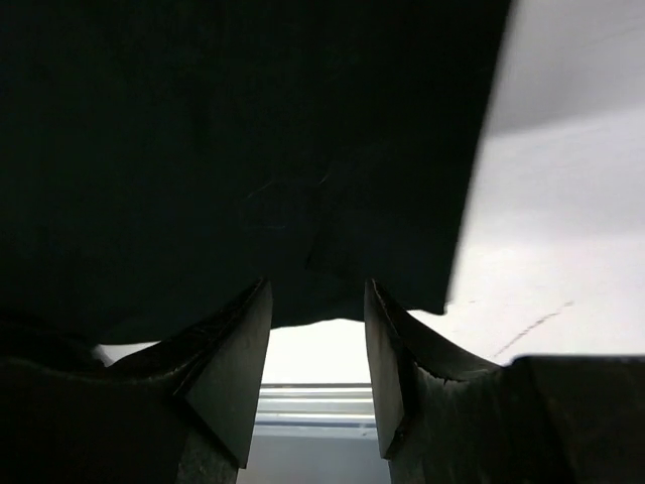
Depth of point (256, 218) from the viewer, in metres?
Approx. 0.229 metres
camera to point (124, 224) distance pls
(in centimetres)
Approx. 25.4 centimetres
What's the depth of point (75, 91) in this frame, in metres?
Approx. 0.196 metres
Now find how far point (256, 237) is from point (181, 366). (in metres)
Approx. 0.171 metres
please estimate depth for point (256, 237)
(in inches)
Approx. 9.4 inches
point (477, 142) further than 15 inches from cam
Nope
